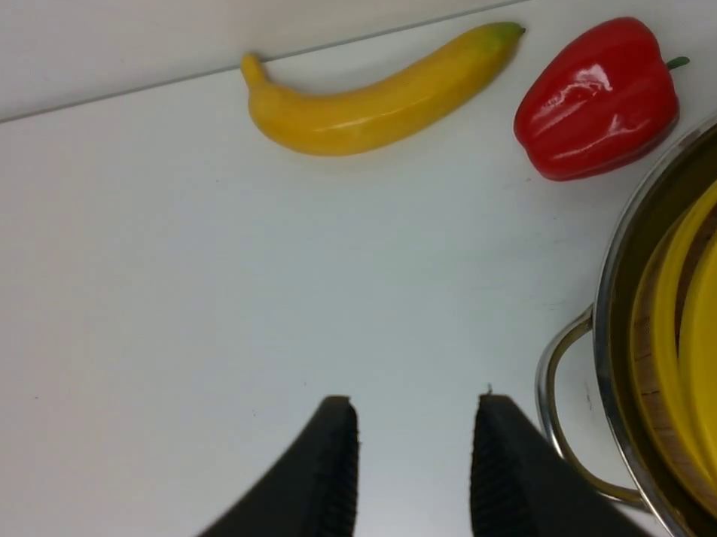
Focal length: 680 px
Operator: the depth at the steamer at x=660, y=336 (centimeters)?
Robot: 30.7 cm
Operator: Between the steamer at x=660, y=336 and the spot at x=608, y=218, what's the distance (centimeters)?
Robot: 11.8 cm
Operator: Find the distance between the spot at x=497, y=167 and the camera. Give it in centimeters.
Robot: 42.9 cm
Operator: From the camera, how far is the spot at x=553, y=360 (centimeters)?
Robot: 32.4 cm
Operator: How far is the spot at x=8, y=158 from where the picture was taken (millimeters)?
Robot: 510 mm
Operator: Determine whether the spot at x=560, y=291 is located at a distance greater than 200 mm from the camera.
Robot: yes
